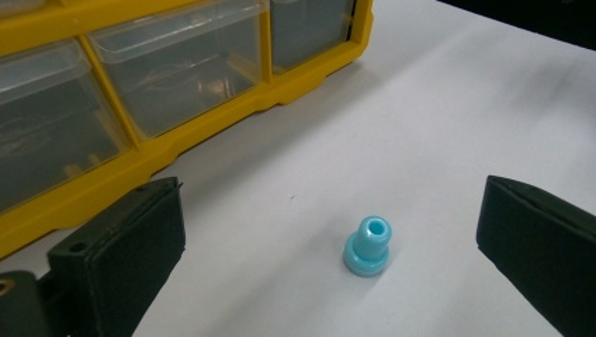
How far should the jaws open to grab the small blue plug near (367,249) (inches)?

1.0

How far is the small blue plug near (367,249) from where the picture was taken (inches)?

6.6

